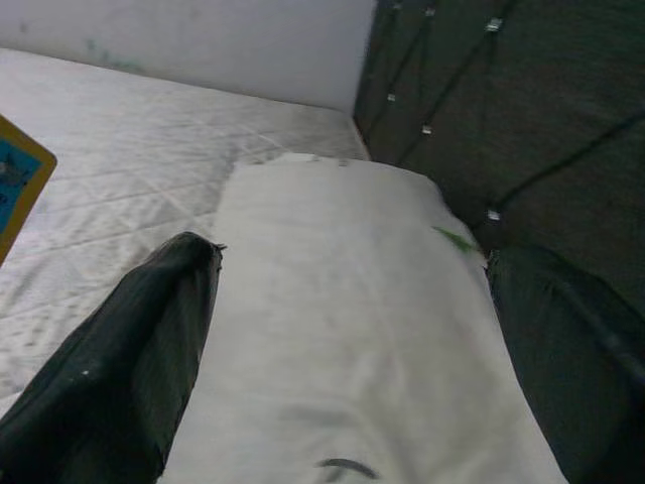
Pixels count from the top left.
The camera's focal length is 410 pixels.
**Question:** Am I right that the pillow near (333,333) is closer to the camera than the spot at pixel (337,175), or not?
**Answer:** yes

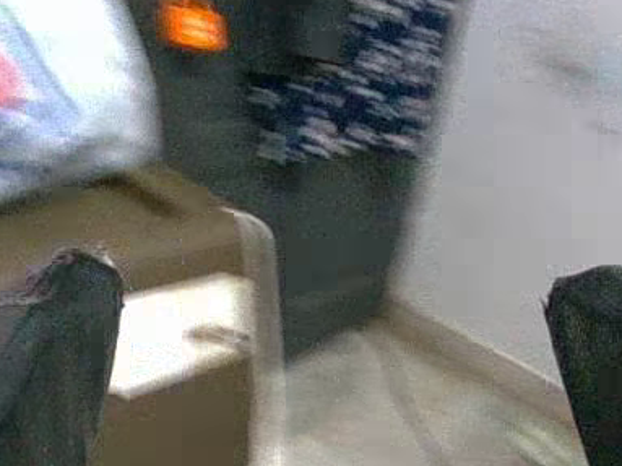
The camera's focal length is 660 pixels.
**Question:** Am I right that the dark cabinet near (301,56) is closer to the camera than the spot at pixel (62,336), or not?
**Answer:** no

